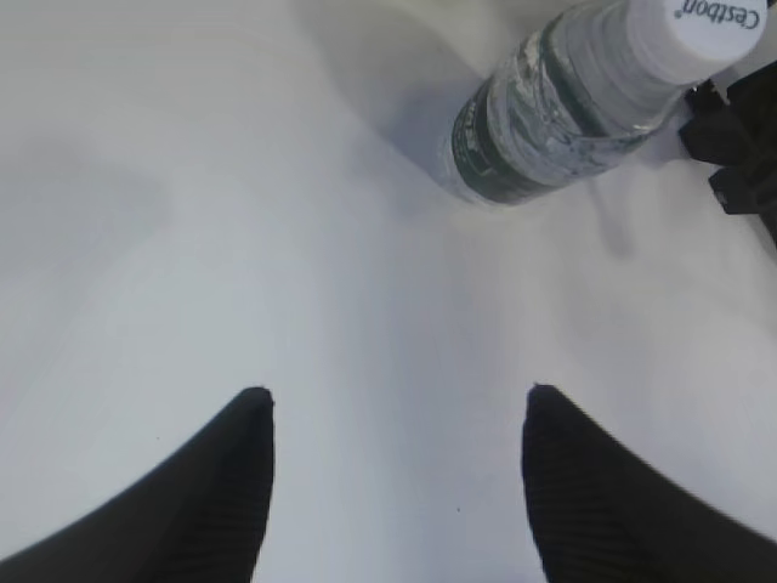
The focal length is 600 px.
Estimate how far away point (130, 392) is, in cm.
28.3
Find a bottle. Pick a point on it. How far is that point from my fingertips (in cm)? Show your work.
Where the fingertips would meet: at (400, 429), depth ≈ 12.0 cm
Bottle: at (595, 81), depth ≈ 18.1 cm
Forward = object depth - fingertip depth = 18.1 - 12.0 = 6.1 cm
Right of the fingertips ≈ 6.0 cm
Down from the fingertips ≈ -8.9 cm
Straight-line distance = √(forward² + right² + down²) = √(6.1² + 6.0² + (-8.9)²) = 12.3 cm
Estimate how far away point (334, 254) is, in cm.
30.2
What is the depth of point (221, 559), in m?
0.088
